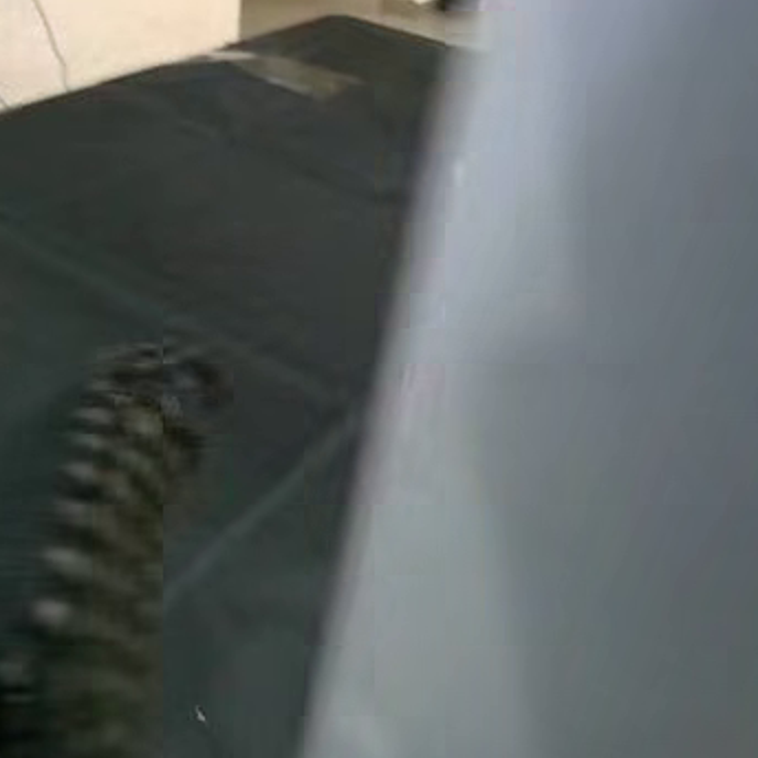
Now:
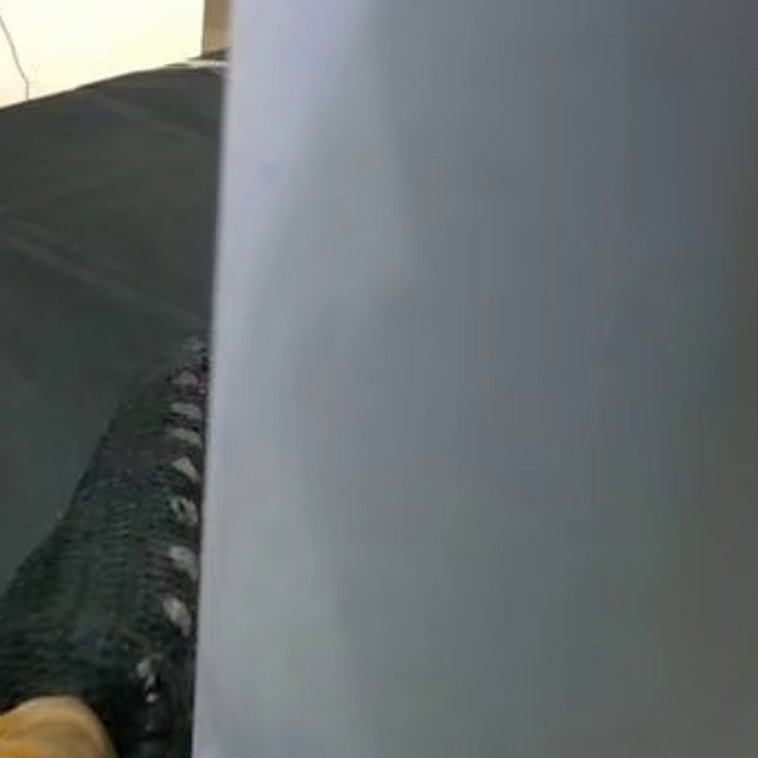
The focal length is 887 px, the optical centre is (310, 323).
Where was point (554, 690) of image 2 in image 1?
out of view
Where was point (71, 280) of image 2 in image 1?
[81, 285]
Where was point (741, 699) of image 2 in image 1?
out of view
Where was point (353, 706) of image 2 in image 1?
out of view
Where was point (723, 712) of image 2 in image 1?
out of view
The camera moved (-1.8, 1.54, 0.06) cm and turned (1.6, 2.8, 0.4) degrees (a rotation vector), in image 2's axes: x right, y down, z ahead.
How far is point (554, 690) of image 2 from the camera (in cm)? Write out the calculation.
Same point in image 1: out of view, so can't triangulate
Depth by eye ~ 6.5 cm
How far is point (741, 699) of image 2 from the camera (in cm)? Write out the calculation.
Same point in image 1: out of view, so can't triangulate
Depth by eye ~ 6.3 cm
